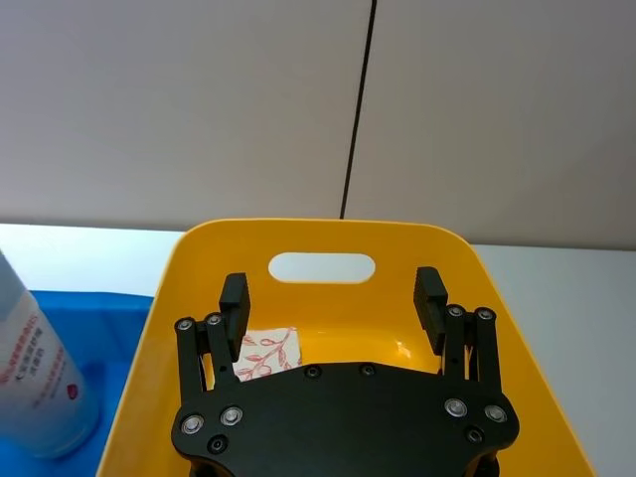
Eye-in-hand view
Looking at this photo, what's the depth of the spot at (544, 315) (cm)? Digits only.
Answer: 38.3
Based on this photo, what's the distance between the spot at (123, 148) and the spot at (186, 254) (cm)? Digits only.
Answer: 19.2
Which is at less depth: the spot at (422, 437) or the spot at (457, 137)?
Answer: spot at (422, 437)
